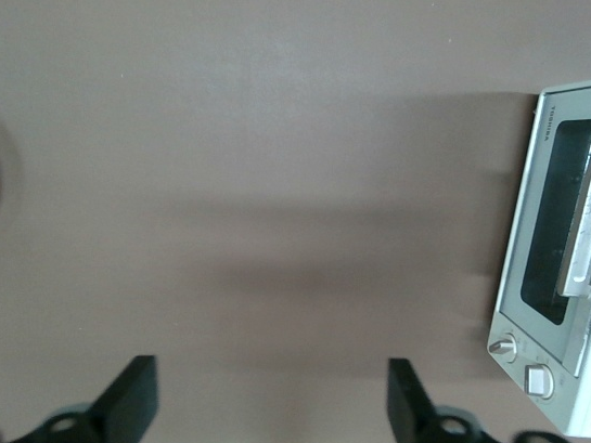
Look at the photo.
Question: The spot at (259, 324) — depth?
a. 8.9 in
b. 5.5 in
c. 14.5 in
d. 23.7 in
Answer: d

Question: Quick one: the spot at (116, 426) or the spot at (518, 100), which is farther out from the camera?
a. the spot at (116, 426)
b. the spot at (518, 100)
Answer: b

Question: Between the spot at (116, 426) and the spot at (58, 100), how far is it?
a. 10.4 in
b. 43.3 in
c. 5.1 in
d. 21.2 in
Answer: d

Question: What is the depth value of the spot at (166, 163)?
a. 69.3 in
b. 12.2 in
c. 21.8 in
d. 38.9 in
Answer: c

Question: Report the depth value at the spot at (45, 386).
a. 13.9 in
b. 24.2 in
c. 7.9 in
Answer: b

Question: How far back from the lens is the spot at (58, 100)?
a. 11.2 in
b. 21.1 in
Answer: b

